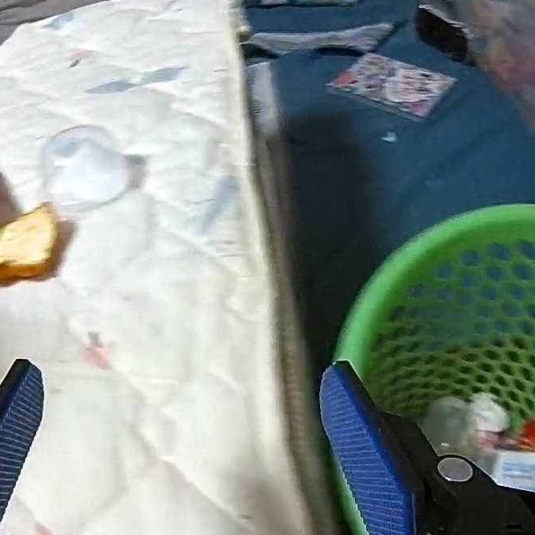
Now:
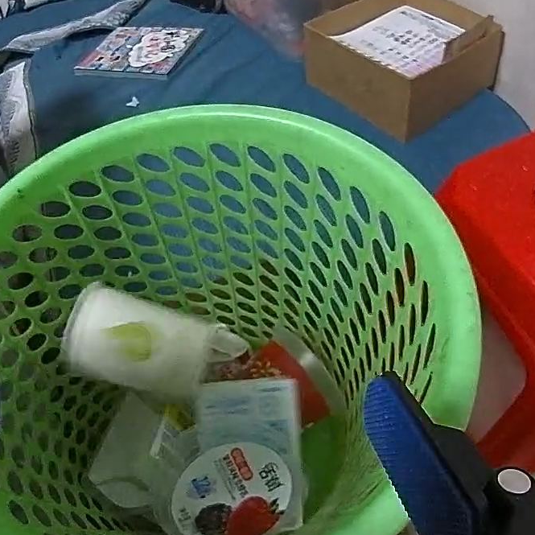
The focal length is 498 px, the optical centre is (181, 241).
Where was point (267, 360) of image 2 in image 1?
[534, 438]
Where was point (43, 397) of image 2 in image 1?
hidden
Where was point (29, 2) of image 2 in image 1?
out of view
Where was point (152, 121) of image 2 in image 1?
out of view
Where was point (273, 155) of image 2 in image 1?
out of view
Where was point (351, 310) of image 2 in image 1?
out of view
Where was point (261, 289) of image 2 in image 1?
out of view
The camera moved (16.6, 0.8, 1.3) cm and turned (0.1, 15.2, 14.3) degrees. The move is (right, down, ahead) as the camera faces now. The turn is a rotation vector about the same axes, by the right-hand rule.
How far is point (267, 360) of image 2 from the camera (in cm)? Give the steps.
Match in image 1: (534, 438)
Lens distortion: too large to triangulate
Depth: about 35.8 cm
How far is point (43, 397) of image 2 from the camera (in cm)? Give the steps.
Match in image 1: hidden, so can't triangulate
Depth: about 30.8 cm
